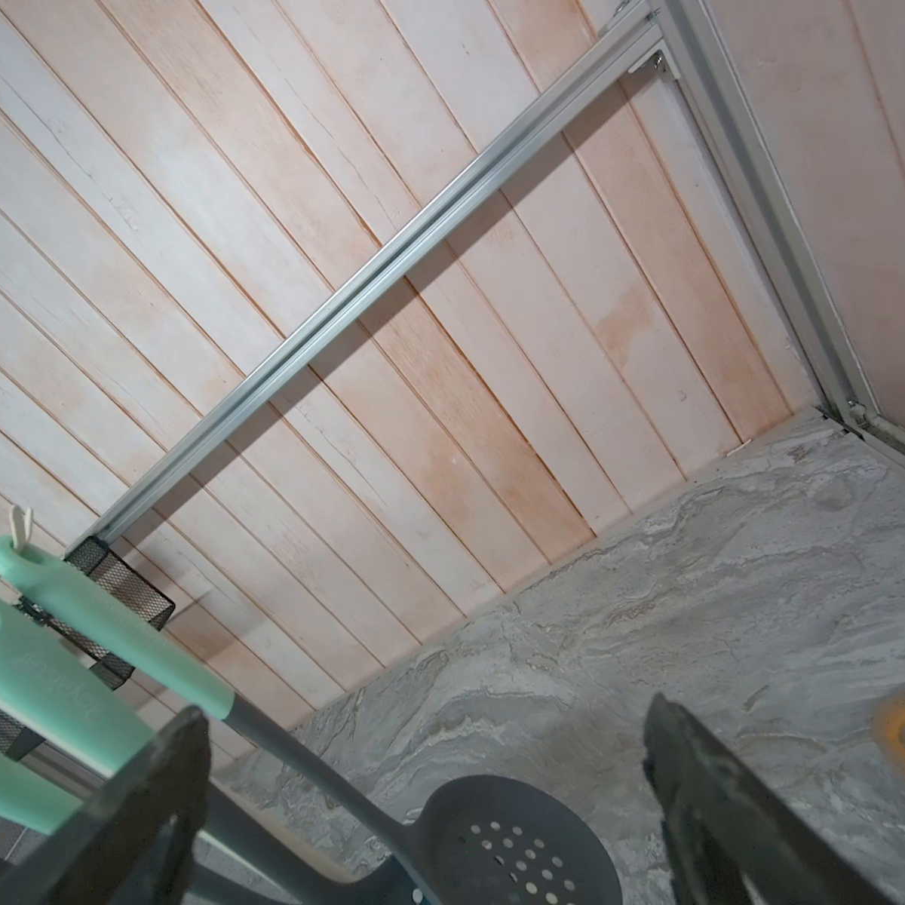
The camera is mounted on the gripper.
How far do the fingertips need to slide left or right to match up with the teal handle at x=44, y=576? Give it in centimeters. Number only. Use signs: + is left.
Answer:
14.7
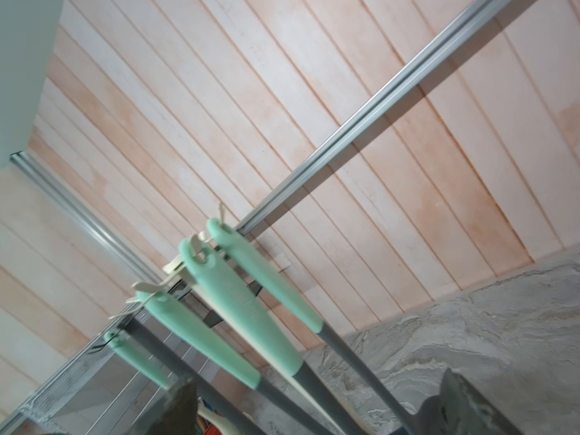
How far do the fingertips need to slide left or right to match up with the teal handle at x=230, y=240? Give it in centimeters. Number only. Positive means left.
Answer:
6.5
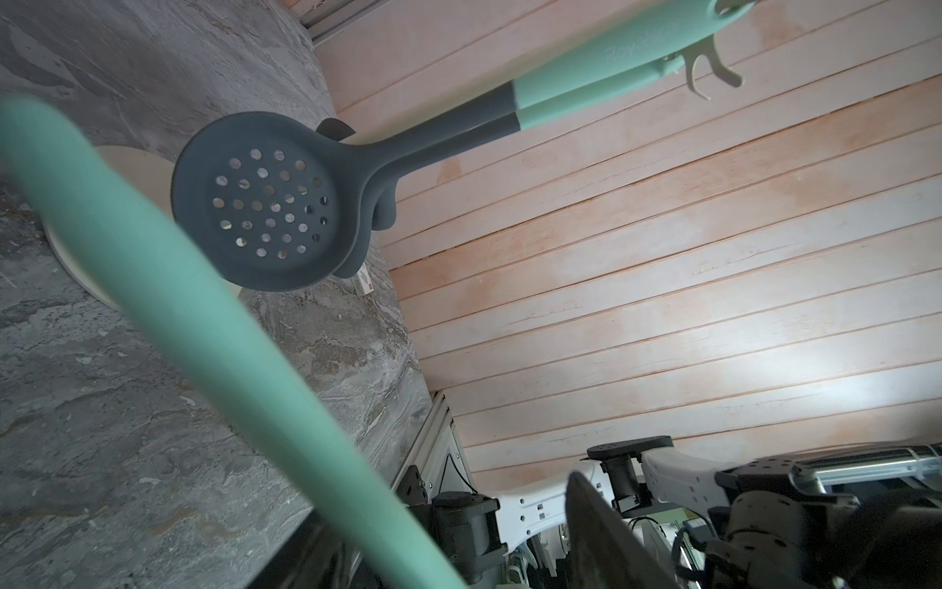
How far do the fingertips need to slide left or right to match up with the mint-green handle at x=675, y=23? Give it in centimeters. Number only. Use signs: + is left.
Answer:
-10.0
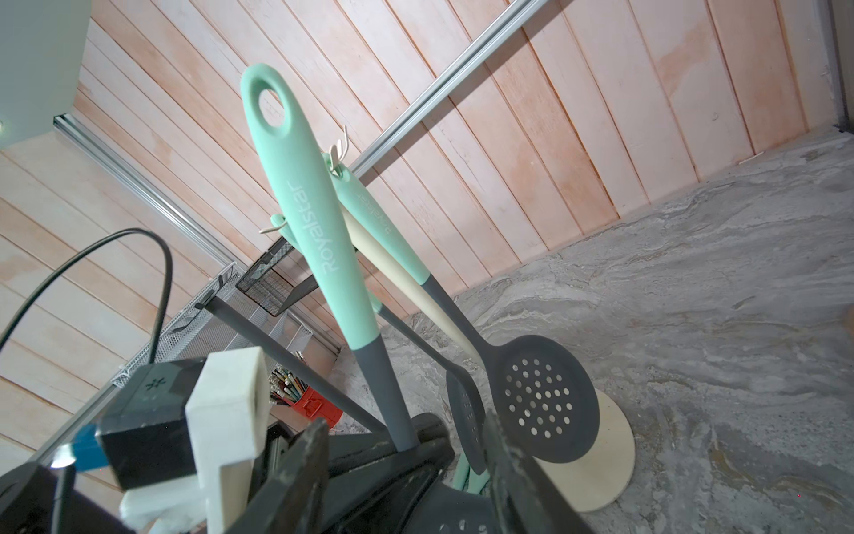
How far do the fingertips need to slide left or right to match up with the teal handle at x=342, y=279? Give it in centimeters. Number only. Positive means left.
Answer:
2.8
